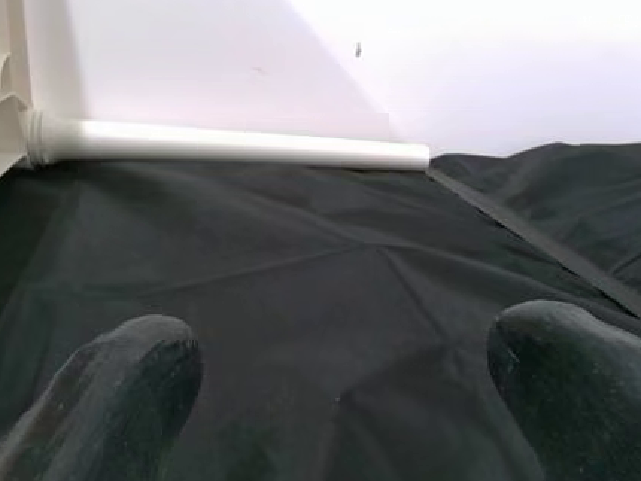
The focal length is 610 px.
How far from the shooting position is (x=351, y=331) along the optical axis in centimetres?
28.9

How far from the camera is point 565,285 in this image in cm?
37.2

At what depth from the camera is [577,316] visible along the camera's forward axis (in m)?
0.09

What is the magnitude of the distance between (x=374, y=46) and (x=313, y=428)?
496mm

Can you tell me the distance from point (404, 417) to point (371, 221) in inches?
9.99

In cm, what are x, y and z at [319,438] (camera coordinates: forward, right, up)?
(21.3, 0.0, -7.0)

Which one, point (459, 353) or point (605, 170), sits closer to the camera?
point (459, 353)

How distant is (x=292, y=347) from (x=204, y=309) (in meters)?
0.06

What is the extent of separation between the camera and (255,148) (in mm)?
589

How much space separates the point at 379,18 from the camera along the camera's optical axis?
0.63 m

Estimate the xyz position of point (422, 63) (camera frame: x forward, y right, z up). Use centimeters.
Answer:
(64.8, 10.5, 18.4)

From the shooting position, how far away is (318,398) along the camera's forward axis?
0.771ft

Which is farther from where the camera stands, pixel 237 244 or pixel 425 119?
pixel 425 119

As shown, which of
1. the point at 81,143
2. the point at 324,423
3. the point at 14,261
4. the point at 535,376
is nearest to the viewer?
the point at 535,376

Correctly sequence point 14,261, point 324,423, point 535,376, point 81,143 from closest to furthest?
1. point 535,376
2. point 324,423
3. point 14,261
4. point 81,143

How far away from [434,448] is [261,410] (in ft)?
0.21

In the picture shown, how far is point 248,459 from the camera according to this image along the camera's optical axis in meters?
0.20

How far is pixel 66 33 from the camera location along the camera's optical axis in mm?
556

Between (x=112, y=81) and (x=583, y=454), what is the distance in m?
0.58

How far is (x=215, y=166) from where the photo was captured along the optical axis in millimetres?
561

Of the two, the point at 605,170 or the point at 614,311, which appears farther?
the point at 605,170

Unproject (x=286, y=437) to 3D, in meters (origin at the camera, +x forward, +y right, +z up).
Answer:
(0.212, -0.012, -0.070)

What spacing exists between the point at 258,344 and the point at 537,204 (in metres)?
0.35
